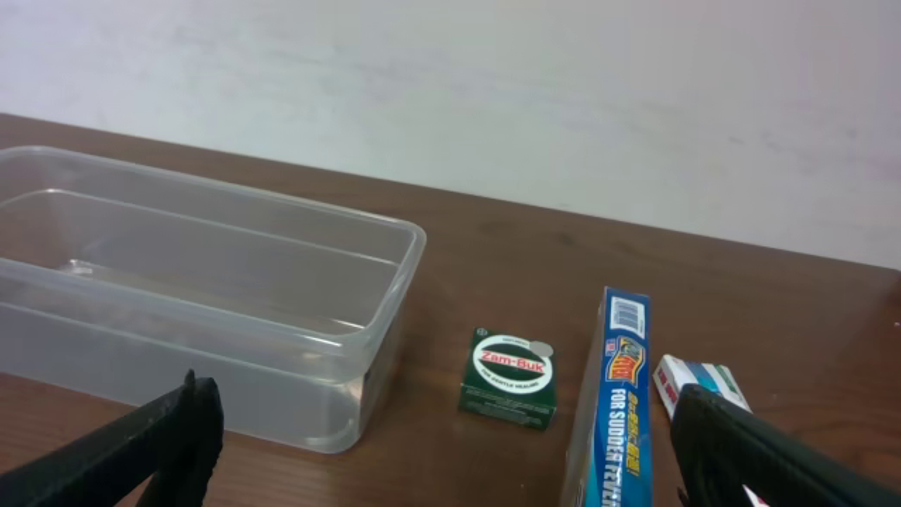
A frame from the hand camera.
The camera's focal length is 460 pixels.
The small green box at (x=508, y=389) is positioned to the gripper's right.
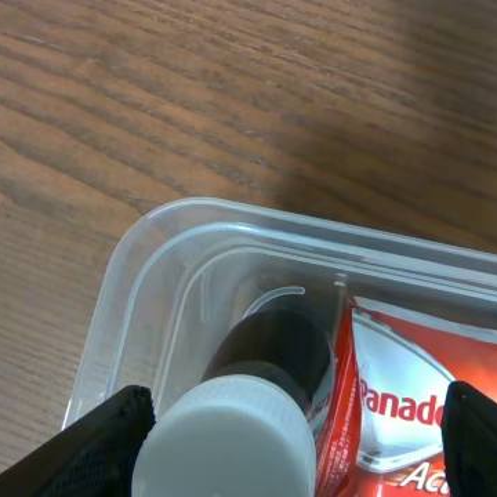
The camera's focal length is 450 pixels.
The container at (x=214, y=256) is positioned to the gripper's left.
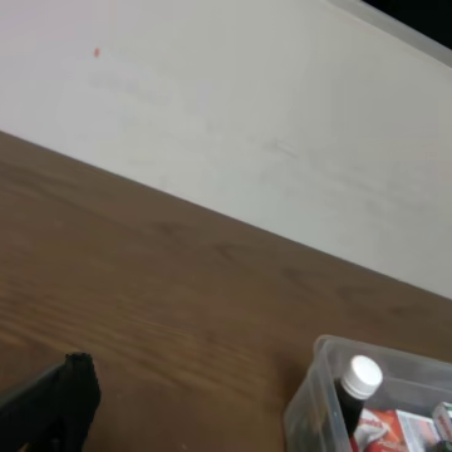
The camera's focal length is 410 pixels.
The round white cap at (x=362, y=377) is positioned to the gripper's right.
